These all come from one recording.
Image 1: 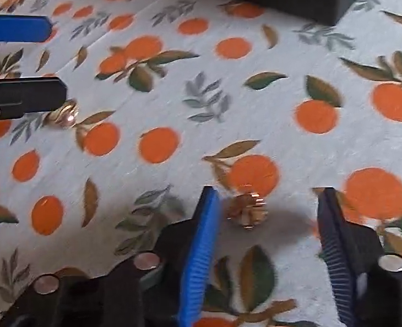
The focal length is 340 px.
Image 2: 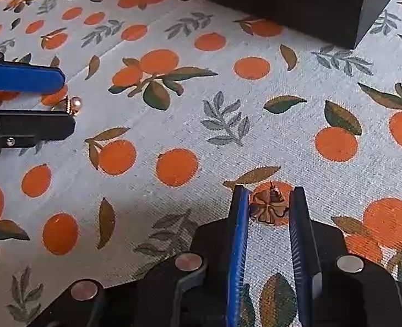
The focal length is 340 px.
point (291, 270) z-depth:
12.7 centimetres
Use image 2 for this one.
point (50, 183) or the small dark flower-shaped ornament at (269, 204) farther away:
point (50, 183)
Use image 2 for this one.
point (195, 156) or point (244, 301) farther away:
point (195, 156)
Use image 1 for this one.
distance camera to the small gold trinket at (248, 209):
13.1 centimetres
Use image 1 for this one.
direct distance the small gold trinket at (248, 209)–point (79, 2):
25.4 centimetres
